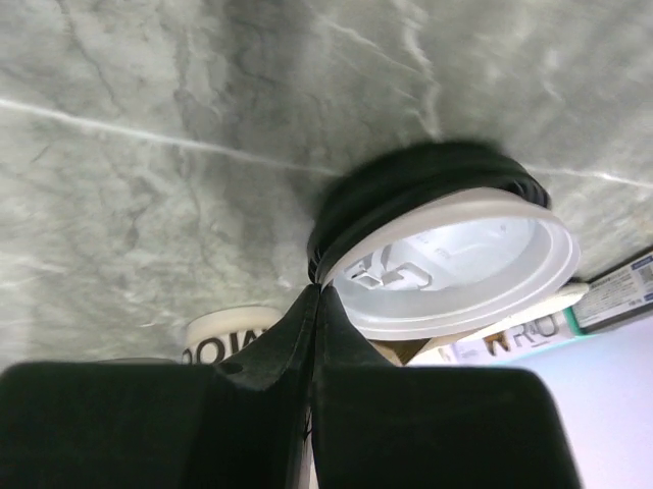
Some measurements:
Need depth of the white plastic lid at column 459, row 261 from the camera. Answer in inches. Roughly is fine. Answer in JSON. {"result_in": 6}
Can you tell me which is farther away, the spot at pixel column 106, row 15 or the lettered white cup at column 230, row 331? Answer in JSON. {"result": "lettered white cup at column 230, row 331"}
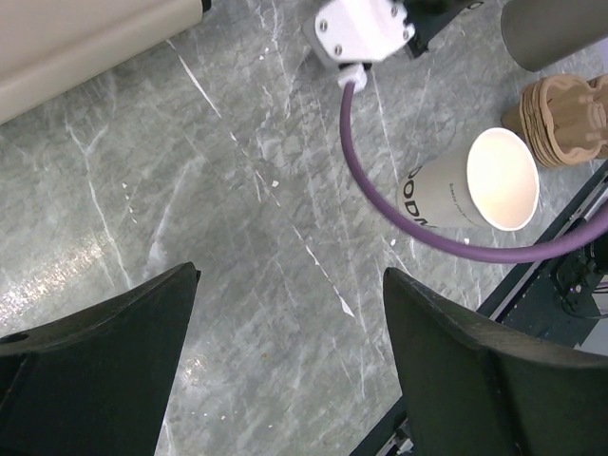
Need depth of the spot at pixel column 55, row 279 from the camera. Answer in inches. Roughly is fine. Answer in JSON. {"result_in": 11}
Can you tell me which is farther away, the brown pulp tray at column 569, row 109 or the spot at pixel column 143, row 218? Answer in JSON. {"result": "brown pulp tray at column 569, row 109"}
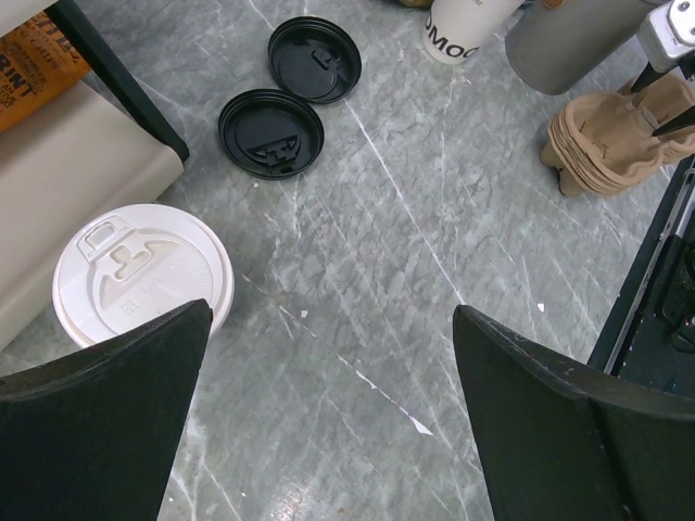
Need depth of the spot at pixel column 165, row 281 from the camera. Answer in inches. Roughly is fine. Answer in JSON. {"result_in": 9}
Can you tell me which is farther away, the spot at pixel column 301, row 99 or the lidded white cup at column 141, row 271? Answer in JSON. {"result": "spot at pixel column 301, row 99"}
